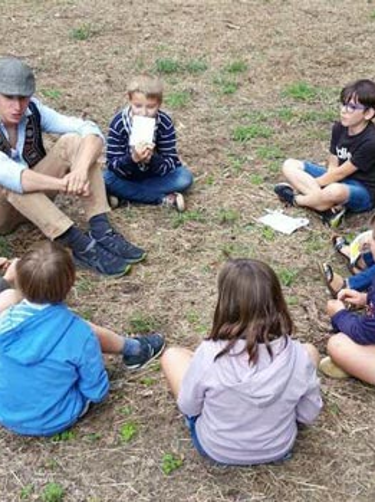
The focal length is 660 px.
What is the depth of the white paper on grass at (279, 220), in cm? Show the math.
Edge pixels: (256, 220), (309, 222)
Real span ~ 40.5 cm
Span in the image = sqrt((309 - 256)**2 + (222 - 220)**2) = 53 px
Depth = focal length * real span / span in the image = 660 * 40.5 / 53 = 504.3 cm
